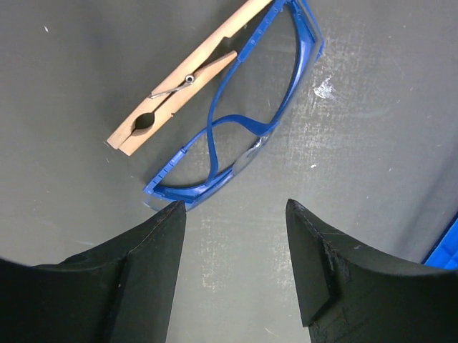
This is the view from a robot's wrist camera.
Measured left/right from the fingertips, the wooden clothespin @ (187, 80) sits 3 centimetres to the left.
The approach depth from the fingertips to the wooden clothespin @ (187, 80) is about 5 centimetres.
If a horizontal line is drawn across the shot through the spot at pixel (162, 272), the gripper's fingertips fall above it.
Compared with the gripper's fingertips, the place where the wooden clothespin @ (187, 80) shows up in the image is higher.
